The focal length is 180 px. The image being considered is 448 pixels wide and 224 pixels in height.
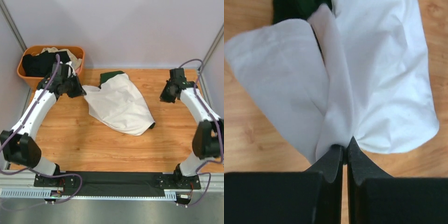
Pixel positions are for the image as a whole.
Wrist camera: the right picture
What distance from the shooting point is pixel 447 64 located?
1.597 ft

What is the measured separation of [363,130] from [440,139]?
0.308 metres

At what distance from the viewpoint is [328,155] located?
0.322ft

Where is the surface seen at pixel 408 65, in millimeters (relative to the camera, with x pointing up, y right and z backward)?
(107, 167, -409)

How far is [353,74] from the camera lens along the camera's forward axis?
358 mm

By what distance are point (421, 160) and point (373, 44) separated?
36.9 centimetres

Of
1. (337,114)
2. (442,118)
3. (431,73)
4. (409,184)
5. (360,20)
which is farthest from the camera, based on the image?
(442,118)

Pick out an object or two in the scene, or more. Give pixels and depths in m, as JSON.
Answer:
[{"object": "shirt", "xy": [381, 70], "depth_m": 0.375}]

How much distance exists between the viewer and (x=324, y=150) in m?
0.122

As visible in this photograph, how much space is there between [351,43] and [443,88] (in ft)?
1.044

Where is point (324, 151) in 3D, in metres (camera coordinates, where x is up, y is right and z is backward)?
(-0.026, -0.007, -0.122)

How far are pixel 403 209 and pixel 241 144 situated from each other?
1.095 ft

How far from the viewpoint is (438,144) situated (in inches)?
21.20

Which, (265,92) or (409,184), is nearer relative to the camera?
(409,184)

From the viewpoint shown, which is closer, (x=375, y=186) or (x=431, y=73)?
(x=375, y=186)

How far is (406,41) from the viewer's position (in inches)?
15.60

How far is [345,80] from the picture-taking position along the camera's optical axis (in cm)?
14.3

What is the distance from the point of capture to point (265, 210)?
0.099 feet
